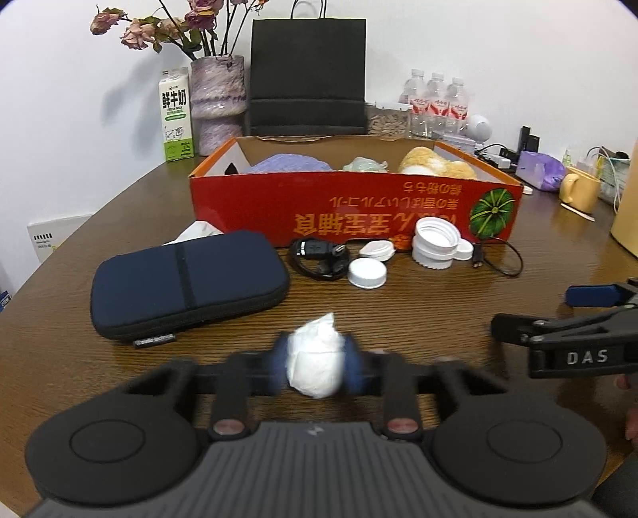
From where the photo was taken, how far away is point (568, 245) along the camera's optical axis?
307mm

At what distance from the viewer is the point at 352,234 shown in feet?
0.883

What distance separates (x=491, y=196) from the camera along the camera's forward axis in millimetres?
257

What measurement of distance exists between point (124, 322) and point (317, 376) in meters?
0.122

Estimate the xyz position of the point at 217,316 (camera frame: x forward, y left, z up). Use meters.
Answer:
(0.184, 0.065, -0.032)

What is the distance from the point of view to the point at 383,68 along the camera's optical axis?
2.114ft

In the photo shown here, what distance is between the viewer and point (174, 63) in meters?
0.589

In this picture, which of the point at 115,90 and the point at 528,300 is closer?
the point at 528,300

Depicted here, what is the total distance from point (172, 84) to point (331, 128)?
400 millimetres

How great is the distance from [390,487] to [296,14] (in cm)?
85.1

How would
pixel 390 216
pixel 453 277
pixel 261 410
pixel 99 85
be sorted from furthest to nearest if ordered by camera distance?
pixel 99 85, pixel 390 216, pixel 453 277, pixel 261 410

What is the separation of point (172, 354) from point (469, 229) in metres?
0.288

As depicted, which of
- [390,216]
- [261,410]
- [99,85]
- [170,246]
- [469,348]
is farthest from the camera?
[99,85]

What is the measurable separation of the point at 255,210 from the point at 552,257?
13.28 inches

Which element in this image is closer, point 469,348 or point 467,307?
point 469,348

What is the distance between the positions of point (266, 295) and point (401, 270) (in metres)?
0.120

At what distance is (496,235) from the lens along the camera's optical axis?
0.286m

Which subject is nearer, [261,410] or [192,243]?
[261,410]

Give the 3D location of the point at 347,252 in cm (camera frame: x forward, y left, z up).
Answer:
(23.8, -2.4, 1.1)

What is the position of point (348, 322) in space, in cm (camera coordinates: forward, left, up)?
(19.6, -2.1, -3.7)

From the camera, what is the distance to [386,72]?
651 mm

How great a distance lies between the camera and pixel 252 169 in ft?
1.142

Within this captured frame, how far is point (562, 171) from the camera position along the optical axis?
0.537m
